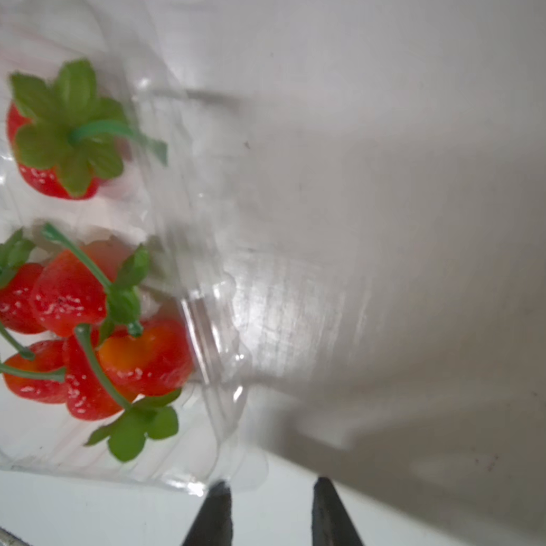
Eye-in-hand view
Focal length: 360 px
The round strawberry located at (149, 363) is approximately 16 millimetres in width.
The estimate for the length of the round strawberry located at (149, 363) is 23 millimetres.
